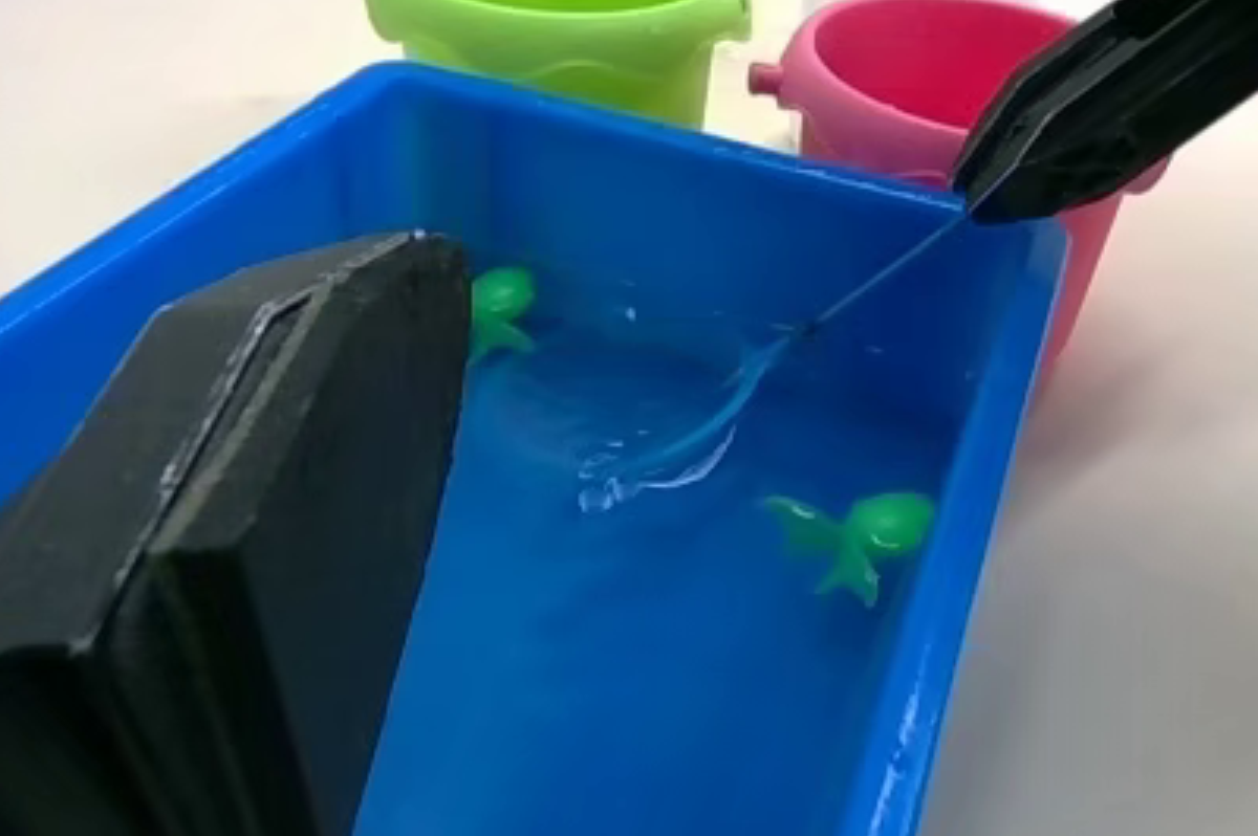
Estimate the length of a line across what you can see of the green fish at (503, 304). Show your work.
Real span ≈ 2.2 cm
Opposite edges: (503, 268), (503, 347)
Span in pixels = 347 - 268 = 79 px
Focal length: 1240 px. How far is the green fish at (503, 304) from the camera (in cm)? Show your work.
Depth = focal length · real span / span in pixels = 1240 · 2.2 / 79 = 34.5 cm
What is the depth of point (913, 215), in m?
0.282
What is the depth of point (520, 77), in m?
0.334
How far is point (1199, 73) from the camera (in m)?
0.244
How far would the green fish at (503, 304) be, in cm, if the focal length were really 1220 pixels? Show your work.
Depth = focal length · real span / span in pixels = 1220 · 2.2 / 79 = 34.0 cm
